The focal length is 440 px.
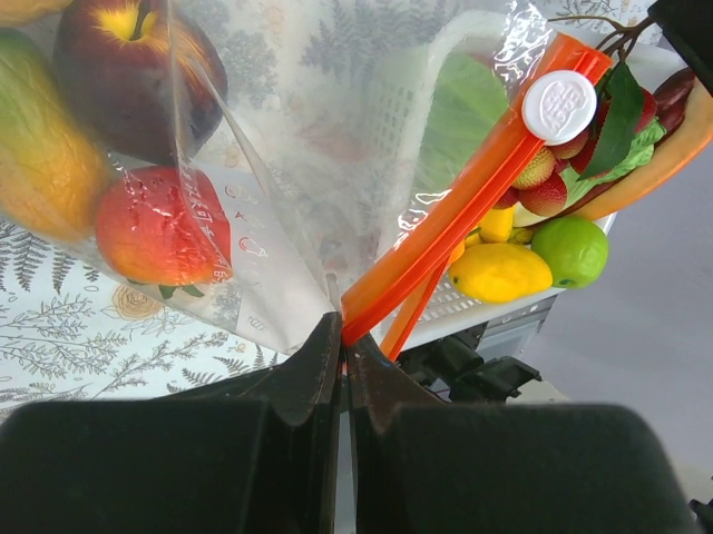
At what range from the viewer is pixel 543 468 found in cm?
3.0

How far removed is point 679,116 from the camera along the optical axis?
0.413 metres

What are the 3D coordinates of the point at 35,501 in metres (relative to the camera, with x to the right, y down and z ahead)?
(-0.021, 0.015, 0.029)

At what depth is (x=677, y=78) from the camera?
409mm

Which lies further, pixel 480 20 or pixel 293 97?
pixel 293 97

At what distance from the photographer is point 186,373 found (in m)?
0.405

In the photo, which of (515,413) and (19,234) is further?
(19,234)

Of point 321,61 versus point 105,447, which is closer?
point 105,447

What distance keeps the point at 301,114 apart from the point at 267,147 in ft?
0.120

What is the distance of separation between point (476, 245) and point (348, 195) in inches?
5.54

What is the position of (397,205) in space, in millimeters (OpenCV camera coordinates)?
(34, -45, 300)

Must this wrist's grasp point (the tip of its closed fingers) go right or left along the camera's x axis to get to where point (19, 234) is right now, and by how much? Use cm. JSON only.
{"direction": "left", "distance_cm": 20.5}

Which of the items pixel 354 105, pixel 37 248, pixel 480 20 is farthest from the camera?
pixel 354 105

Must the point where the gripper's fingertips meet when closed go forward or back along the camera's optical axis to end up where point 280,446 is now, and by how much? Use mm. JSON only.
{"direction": "back", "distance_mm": 112}

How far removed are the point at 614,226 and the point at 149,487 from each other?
79.6cm

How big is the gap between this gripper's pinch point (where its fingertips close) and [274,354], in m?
0.326

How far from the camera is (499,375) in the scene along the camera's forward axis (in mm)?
539

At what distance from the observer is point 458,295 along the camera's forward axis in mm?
447

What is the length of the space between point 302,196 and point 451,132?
5.58 inches

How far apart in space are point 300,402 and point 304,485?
0.022m

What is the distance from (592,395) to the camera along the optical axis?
761 millimetres

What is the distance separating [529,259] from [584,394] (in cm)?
46.8

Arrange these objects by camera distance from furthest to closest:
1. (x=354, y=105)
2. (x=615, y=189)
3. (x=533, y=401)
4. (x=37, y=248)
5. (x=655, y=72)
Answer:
(x=533, y=401), (x=615, y=189), (x=655, y=72), (x=354, y=105), (x=37, y=248)

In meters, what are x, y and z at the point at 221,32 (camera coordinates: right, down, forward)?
(-0.081, -0.153, 0.278)

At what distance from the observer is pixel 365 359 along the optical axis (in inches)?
3.95

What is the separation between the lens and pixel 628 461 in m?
0.031

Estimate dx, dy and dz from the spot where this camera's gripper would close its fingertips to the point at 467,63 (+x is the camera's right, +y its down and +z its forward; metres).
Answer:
(0.076, -0.147, 0.120)
